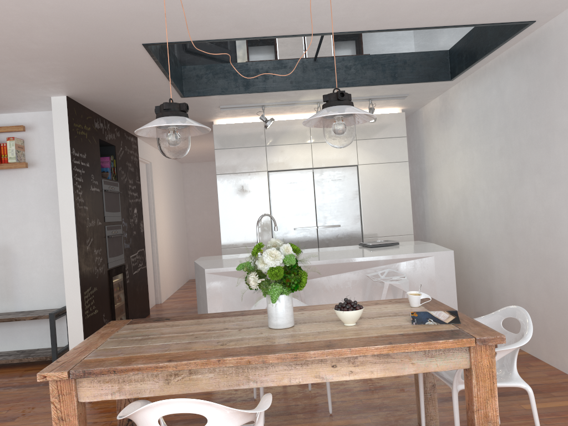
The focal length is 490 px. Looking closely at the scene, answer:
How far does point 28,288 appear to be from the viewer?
16.5 ft

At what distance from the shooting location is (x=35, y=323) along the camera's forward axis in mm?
5021

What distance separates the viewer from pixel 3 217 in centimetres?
501

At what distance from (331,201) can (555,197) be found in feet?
9.60

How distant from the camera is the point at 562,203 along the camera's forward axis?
345 cm

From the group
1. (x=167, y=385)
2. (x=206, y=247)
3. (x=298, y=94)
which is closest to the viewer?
(x=167, y=385)

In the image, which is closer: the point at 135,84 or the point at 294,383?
the point at 294,383

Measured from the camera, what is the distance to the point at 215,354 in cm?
205

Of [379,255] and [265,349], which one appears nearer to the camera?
[265,349]

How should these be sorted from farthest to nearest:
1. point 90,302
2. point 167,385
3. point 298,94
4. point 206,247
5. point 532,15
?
point 206,247, point 298,94, point 90,302, point 532,15, point 167,385

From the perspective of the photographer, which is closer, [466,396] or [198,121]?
[466,396]

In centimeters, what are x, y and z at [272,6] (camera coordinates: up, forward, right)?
(121, 287, -7)

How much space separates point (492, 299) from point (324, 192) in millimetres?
2338

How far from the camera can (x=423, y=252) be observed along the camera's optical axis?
4218 millimetres

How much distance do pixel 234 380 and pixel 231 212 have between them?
13.5 feet

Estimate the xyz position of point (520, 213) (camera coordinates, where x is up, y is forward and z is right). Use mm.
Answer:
(-7, 4029, 1933)

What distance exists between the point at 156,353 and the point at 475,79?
3.96 meters

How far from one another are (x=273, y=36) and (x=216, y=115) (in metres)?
2.57

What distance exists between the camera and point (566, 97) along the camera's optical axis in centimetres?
331

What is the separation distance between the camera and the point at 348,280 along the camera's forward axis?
425cm

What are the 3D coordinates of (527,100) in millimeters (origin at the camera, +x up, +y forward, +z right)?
(866, 3792, 1879)

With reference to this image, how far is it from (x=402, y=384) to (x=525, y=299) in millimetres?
1327

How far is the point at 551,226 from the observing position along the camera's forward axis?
3600 millimetres
